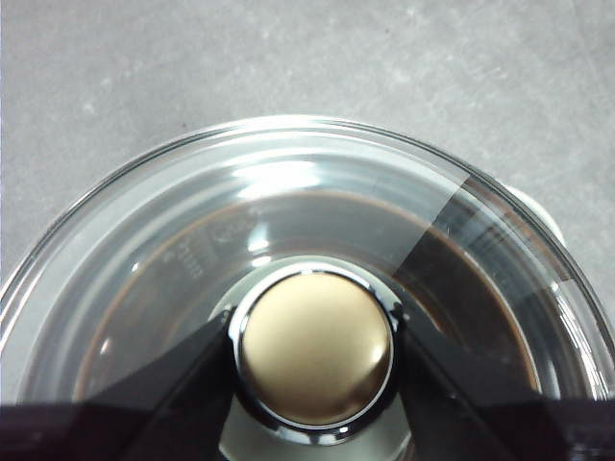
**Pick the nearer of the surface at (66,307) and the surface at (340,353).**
The surface at (340,353).

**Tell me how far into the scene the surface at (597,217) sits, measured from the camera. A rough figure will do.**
Approx. 369 mm.

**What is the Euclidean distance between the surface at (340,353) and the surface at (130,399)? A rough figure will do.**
Approx. 48 mm.

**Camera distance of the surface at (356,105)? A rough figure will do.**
Approx. 409 mm.

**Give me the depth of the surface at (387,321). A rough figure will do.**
Approx. 115 mm.

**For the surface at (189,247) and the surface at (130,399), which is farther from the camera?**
The surface at (189,247).

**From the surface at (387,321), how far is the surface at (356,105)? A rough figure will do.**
Approx. 327 mm.

